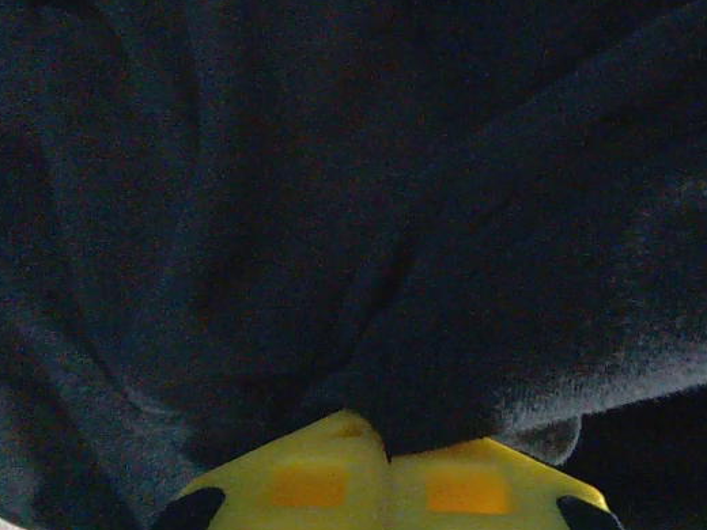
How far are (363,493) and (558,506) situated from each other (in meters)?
0.02

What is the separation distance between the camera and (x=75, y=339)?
0.12 meters

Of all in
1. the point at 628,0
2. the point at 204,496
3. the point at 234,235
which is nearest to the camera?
the point at 204,496

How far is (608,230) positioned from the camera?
0.07 meters

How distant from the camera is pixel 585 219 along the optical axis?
7.6cm

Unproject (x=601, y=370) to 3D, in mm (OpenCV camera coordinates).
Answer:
(33, 14, 68)

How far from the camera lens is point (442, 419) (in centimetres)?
7.5

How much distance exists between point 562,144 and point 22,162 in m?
0.13

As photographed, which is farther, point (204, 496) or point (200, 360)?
point (200, 360)

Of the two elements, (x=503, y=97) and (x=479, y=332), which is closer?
(x=479, y=332)

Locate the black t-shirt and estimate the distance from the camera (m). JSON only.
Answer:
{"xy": [355, 163], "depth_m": 0.110}

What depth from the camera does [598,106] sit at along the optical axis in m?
0.08

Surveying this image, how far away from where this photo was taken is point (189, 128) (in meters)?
0.12

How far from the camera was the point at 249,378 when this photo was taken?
10.7 centimetres

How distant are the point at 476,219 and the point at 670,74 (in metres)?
0.04

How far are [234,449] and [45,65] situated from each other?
0.10m

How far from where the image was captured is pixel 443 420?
7.5 cm

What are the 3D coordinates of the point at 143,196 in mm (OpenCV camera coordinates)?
(-46, -15, 118)
